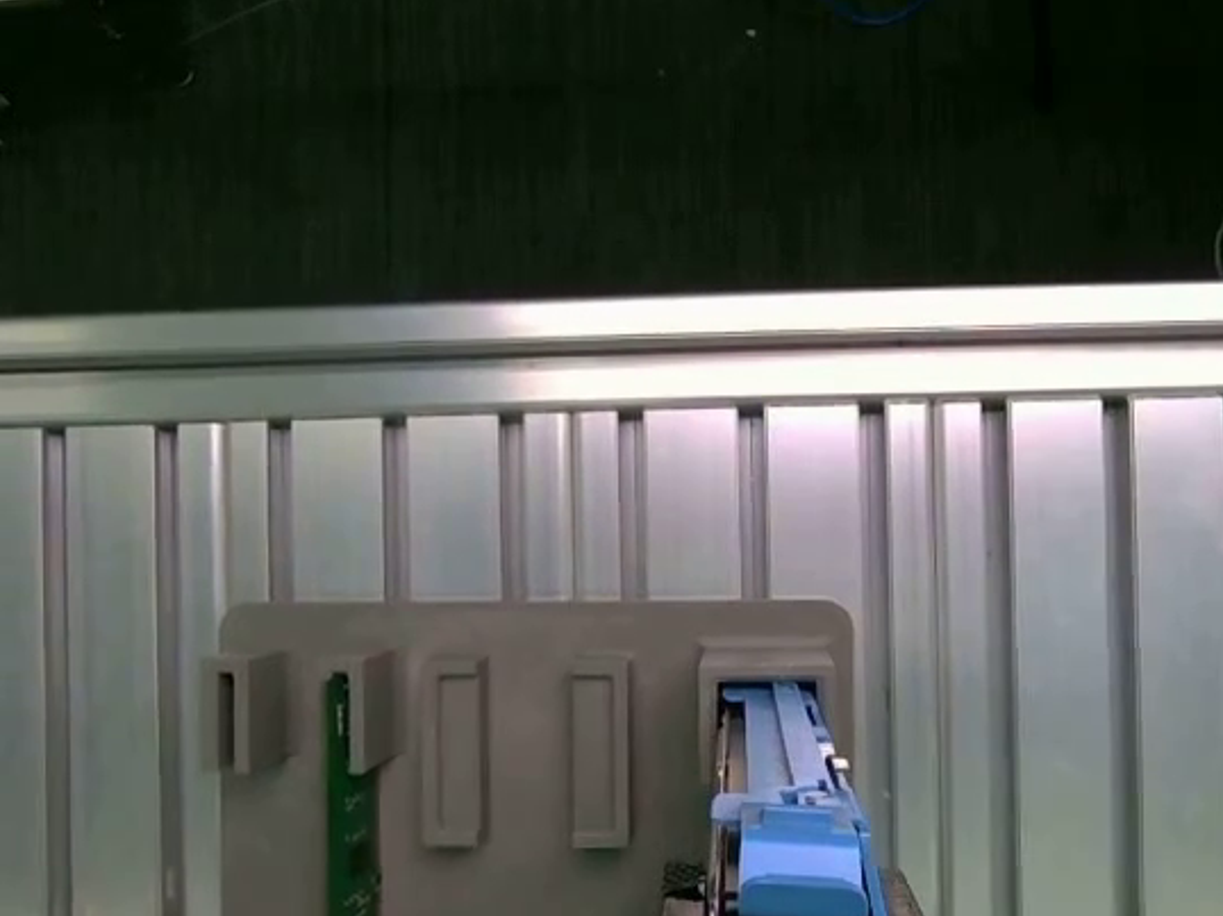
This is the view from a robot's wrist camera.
Imagine showing someone this image flipped left-to-right; which object would they see farther right, the grey holder block at [601, 673] or the thin green circuit strip?
Answer: the thin green circuit strip
After rotating the photo 90 degrees clockwise, is the thin green circuit strip higher or lower than the grey holder block at [601, 673]?
Answer: higher
